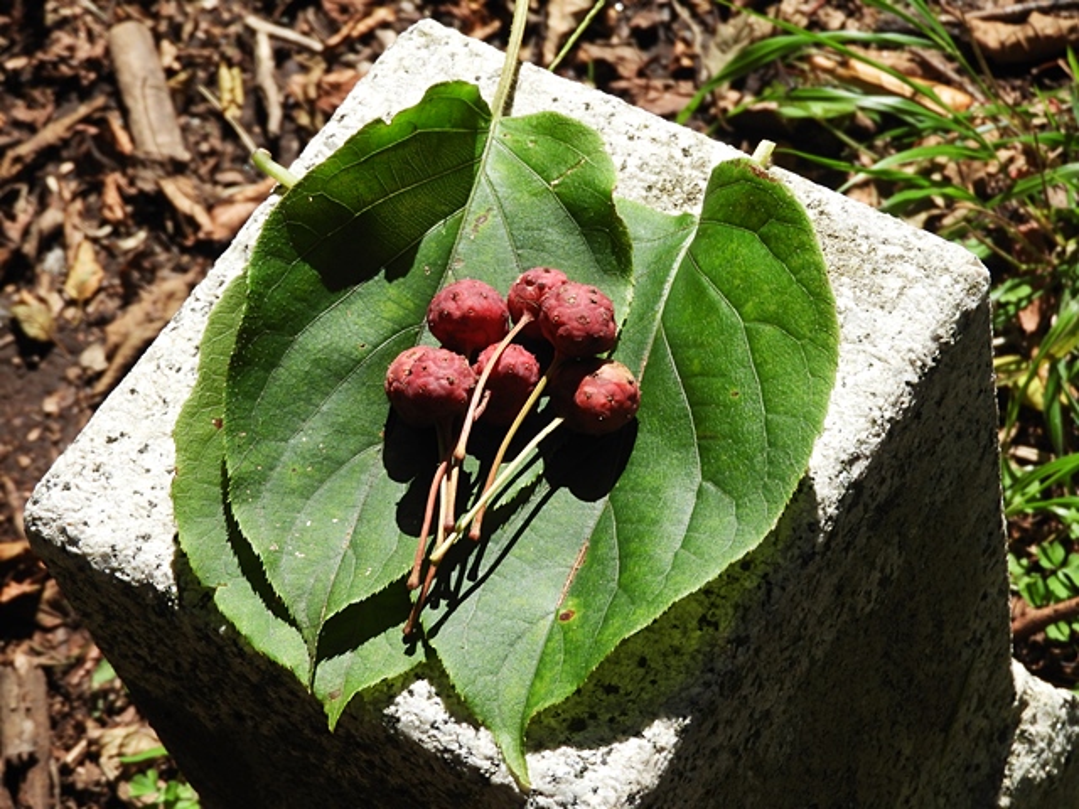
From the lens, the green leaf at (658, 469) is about 453 mm away.
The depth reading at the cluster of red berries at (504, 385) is 449 mm.
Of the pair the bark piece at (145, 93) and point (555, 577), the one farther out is the bark piece at (145, 93).
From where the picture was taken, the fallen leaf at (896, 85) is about 881 mm away.
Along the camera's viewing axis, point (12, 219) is 874 mm out.
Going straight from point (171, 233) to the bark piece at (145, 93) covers 68 mm.
